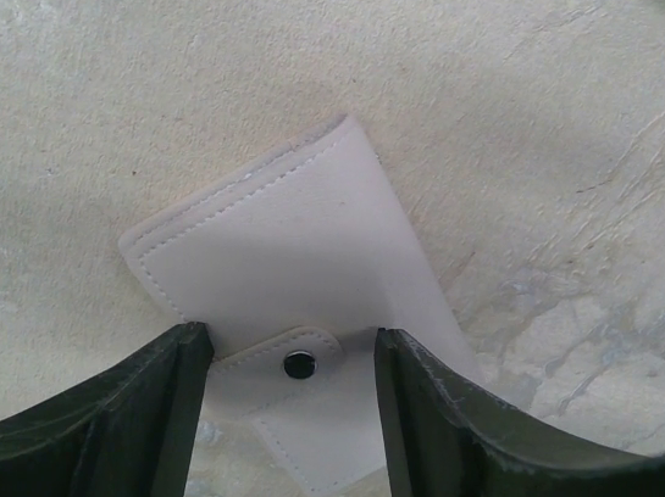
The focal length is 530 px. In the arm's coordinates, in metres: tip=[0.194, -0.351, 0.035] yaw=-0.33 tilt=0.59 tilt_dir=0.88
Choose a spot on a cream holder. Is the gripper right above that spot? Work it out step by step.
Cream holder: pixel (281, 241)
Where the gripper would land: (285, 328)
Gap right in the picture ≈ -0.002 m
Gap up in the picture ≈ 0.027 m
Picture right, in the arm's axes = (cos(yaw), sin(yaw)) = (cos(-0.33), sin(-0.33)) = (0.946, -0.324)
Picture up, in the arm's axes = (-sin(yaw), cos(yaw)) = (0.324, 0.946)
Move = gap right × picture right + gap up × picture up = -0.002 × (0.946, -0.324) + 0.027 × (0.324, 0.946) = (0.007, 0.026) m
New position = tip + move = (0.194, -0.351) + (0.007, 0.026) = (0.201, -0.325) m
Length of the move = √(0.007² + 0.026²) = 0.027 m
Lined up (within 0.02 m)? 0.027 ≥ 0.02, so no
